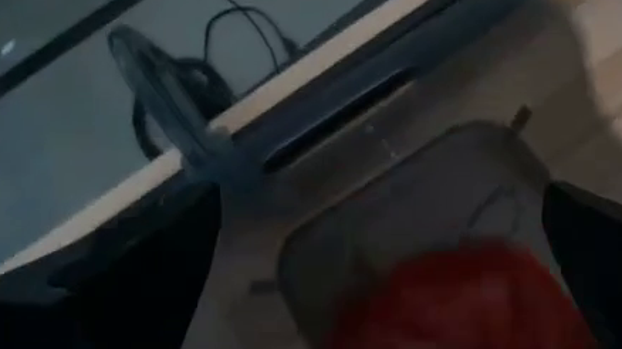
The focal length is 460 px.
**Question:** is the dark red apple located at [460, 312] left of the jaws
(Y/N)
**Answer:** N

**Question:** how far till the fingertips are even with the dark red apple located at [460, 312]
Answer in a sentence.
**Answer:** The dark red apple located at [460, 312] lies ahead of the gripper tips, along the gripper axis, by 1.2 cm.

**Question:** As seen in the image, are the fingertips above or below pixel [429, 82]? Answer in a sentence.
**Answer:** In the image, the fingertips are below pixel [429, 82].

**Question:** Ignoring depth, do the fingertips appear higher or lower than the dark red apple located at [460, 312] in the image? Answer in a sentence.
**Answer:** The fingertips are higher in the image.

